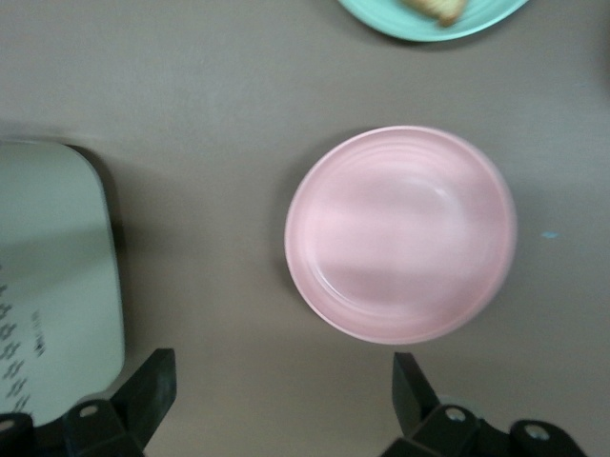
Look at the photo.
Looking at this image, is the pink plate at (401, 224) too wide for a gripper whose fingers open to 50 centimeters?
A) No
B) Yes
A
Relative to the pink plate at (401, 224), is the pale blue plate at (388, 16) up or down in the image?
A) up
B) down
A
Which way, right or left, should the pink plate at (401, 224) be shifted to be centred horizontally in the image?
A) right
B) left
B
